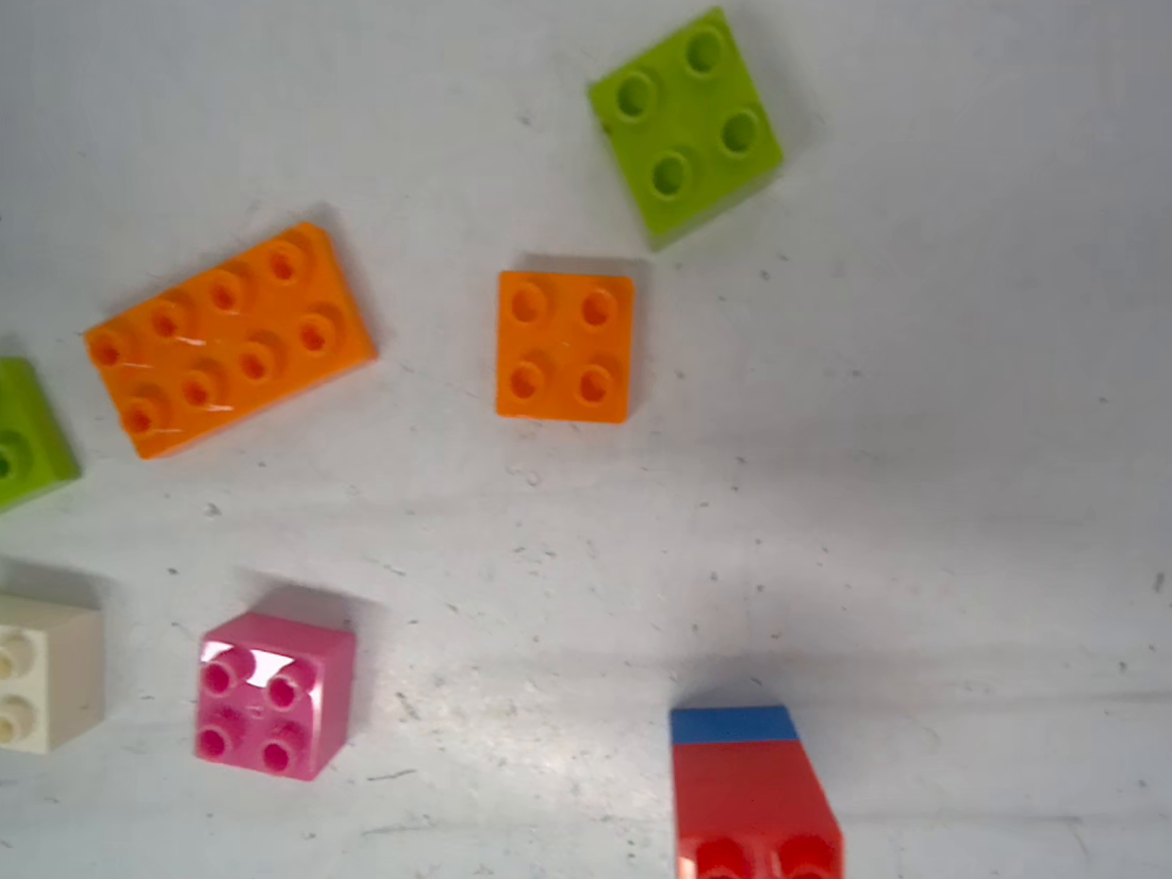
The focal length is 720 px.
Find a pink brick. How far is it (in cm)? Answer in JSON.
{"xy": [276, 667], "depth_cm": 17.4}
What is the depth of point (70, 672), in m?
0.185
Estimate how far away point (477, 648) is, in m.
0.190
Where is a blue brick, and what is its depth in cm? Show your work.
Location: (758, 720)
Edge pixels: (671, 727), (791, 723)
Apparent size = √((791 − 671)² + (727 − 723)²) = 120 px
Actual size ≈ 3.0 cm
Depth = focal length × actual size ÷ apparent size = 720 × 3.0 ÷ 120 = 18.0 cm
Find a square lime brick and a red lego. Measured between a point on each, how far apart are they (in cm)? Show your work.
Square lime brick: at (680, 104), depth ≈ 14.9 cm
Red lego: at (758, 831), depth ≈ 13.5 cm
Gap in the image plane ≈ 13.7 cm
Depth gap = 14.9 − 13.5 = 1.4 cm
Total distance = √(gap in the image plane² + depth gap²) = √(13.7² + 1.4²) = 13.8 cm
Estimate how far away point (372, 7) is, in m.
0.167
